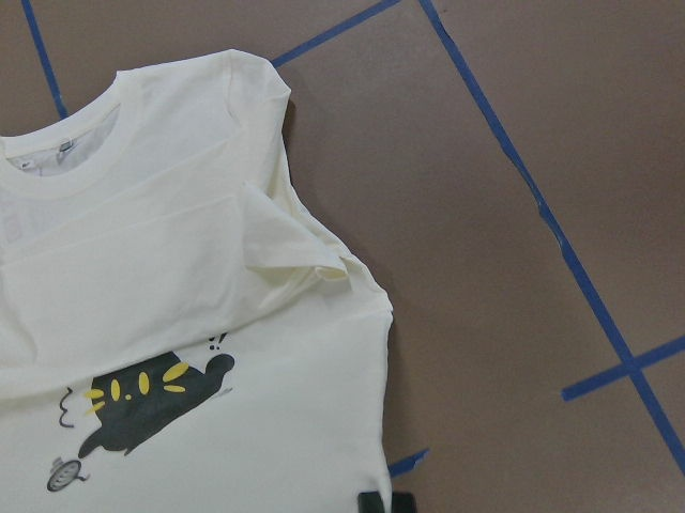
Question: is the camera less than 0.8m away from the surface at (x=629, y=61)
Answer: yes

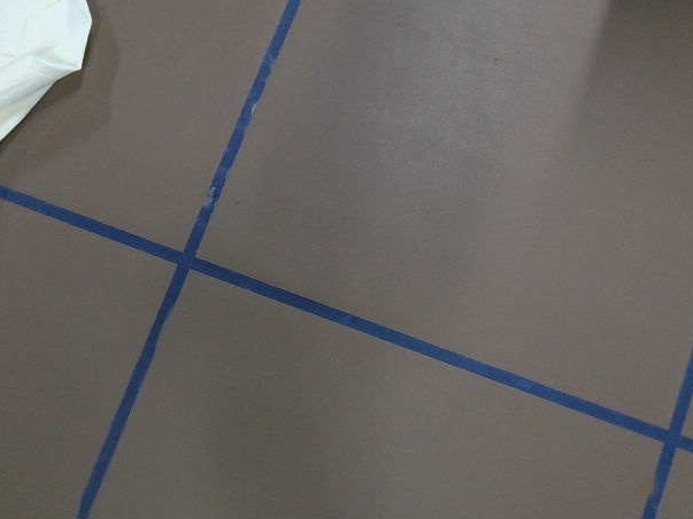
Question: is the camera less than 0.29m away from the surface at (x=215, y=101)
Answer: no

